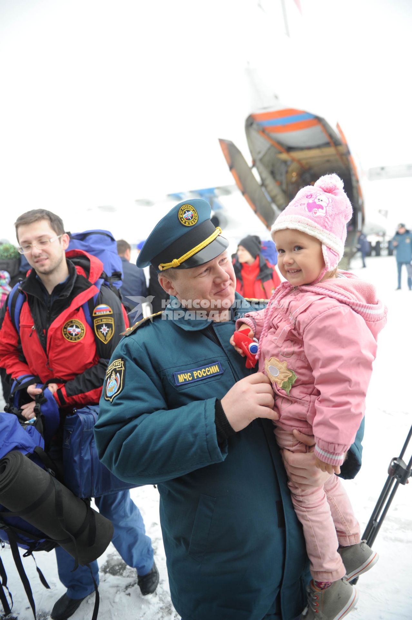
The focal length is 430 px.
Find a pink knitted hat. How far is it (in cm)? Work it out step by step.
Pixel: (320, 216)
Edges: (315, 183), (331, 270)
Size in pixels = √((331 − 315)² + (270 − 183)²) = 88 px
Actual size ≈ 19.2 cm
Distance = focal length × actual size / size in pixels = 430 × 19.2 / 88 = 93.8 cm
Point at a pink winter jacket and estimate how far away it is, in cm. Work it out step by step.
Pixel: (320, 357)
Edges: (320, 283), (321, 459)
Size in pixels = √((321 − 320)² + (459 − 283)²) = 176 px
Actual size ≈ 36.5 cm
Distance = focal length × actual size / size in pixels = 430 × 36.5 / 176 = 89.2 cm
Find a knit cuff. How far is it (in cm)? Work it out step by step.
Pixel: (221, 424)
Edges: (217, 398), (224, 441)
Size in pixels = √((224 − 217)² + (441 − 398)²) = 44 px
Actual size ≈ 8.5 cm
Distance = focal length × actual size / size in pixels = 430 × 8.5 / 44 = 83.1 cm
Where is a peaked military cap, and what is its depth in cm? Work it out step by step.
Pixel: (183, 239)
Edges: (137, 264), (210, 222)
Size in pixels = √((210 − 137)² + (264 − 222)²) = 84 px
Actual size ≈ 20.4 cm
Distance = focal length × actual size / size in pixels = 430 × 20.4 / 84 = 104.4 cm
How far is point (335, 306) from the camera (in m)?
0.869
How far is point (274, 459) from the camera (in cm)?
96.6
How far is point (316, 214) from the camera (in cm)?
92.2
